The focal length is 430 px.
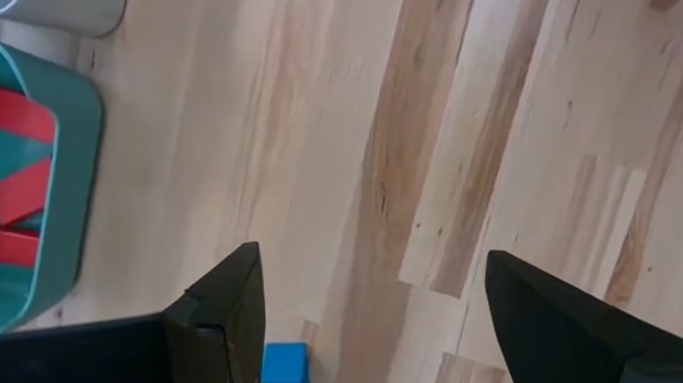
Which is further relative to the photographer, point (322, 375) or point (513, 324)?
point (322, 375)

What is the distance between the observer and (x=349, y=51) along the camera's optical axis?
28.2 centimetres

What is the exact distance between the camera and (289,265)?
0.996 feet

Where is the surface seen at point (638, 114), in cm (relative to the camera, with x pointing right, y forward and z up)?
(18.1, 24.8, 4.7)

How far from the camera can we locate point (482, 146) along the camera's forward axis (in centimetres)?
26.9

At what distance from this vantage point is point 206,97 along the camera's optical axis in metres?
0.305

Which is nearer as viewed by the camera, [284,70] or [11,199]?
[284,70]

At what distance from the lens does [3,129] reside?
0.338m

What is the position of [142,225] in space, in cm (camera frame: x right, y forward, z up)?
(-14.5, 32.4, -2.5)

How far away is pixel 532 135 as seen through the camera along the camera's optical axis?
0.262 metres

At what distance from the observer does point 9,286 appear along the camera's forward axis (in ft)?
1.148

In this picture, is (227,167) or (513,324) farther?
(227,167)

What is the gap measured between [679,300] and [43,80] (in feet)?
1.336

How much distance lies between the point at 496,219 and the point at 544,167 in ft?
0.144

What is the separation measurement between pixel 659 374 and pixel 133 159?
1.096 ft

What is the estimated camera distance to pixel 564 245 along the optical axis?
264 millimetres

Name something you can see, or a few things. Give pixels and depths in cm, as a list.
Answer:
- small blue cube (287, 369): 29.9 cm

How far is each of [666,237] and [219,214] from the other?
29.4cm
